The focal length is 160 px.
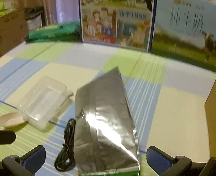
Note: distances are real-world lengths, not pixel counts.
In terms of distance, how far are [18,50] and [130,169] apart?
52.8 centimetres

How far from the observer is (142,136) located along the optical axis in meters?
0.24

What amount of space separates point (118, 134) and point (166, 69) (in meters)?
0.28

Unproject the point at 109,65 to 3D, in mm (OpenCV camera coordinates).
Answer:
(3, -57, 403)

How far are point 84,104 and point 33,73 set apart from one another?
0.22m

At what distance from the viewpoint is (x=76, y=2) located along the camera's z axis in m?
1.34

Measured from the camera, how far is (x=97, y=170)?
173 millimetres

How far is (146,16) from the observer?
0.41 m

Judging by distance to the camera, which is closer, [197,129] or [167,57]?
[197,129]

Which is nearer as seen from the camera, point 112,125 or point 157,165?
point 157,165

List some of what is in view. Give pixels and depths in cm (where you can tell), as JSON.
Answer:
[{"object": "coiled black cable", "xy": [67, 143]}, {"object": "silver foil bag", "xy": [105, 130], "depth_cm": 19.0}]

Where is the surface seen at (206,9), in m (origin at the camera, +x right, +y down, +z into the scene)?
(0.259, -0.214, 0.329)

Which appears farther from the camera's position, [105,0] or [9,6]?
[9,6]

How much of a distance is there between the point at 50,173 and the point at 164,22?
0.43m

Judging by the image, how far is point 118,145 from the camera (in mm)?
174

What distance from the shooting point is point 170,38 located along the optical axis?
1.362ft

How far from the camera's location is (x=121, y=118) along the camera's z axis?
0.660 ft

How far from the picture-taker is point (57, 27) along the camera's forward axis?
1.666ft
